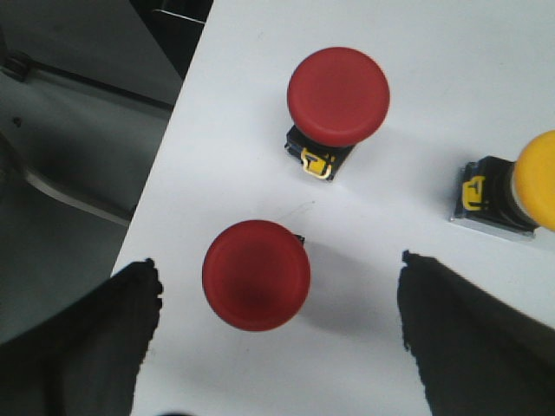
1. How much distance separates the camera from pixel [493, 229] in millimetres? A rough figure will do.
204 millimetres
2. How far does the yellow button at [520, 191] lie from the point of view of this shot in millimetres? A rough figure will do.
153 millimetres
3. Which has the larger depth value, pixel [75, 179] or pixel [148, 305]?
Pixel [75, 179]
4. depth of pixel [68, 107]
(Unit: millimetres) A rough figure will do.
1027 millimetres
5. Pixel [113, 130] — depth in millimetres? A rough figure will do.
1015 millimetres
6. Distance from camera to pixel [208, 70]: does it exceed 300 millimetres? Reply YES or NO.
NO
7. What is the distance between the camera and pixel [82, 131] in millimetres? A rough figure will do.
1017 millimetres
